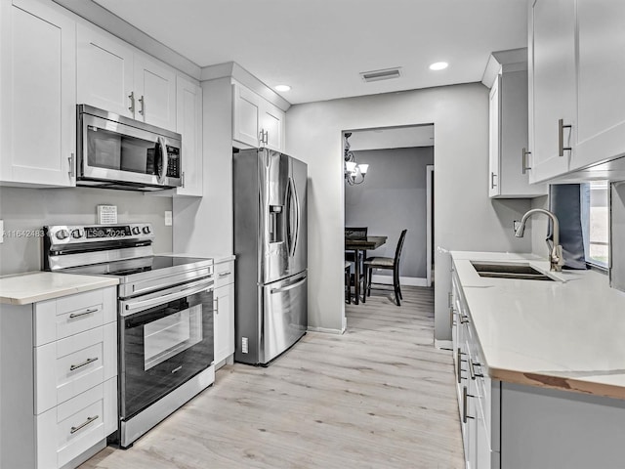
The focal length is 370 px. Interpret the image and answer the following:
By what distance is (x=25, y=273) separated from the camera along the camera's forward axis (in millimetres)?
2104

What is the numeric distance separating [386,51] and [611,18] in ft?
6.61

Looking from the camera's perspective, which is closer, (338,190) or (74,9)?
(74,9)

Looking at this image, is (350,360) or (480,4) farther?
(350,360)

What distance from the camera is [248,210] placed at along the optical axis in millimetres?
3072

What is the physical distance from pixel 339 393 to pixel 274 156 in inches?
76.3

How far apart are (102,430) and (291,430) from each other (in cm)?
100

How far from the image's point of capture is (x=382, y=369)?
9.93ft

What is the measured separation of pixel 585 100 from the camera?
1.14m

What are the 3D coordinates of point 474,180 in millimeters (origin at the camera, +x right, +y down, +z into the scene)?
(1501, -503, 3463)

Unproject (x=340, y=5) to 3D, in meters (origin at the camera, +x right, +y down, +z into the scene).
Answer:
(0.16, -1.35, 2.21)

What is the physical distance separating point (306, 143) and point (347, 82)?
0.82 metres

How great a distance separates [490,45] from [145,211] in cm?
289

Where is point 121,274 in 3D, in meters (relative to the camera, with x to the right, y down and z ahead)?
(-1.05, 0.22, 2.05)

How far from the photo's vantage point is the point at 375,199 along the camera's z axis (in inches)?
270

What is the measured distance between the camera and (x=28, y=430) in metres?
1.61

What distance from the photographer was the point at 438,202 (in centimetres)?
357

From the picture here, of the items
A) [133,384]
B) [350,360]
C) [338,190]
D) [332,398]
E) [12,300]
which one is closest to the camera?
[12,300]

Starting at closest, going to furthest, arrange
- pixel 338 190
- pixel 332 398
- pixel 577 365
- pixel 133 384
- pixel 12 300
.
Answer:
pixel 577 365, pixel 12 300, pixel 133 384, pixel 332 398, pixel 338 190

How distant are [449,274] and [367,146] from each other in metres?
3.56

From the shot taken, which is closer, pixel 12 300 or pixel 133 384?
pixel 12 300

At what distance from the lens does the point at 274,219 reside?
324 centimetres

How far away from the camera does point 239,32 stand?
2.54 meters
